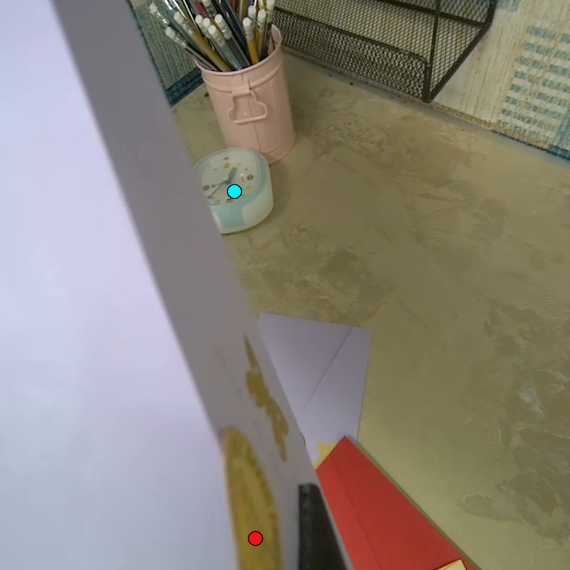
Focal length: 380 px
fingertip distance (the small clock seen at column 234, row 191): 36.8 centimetres
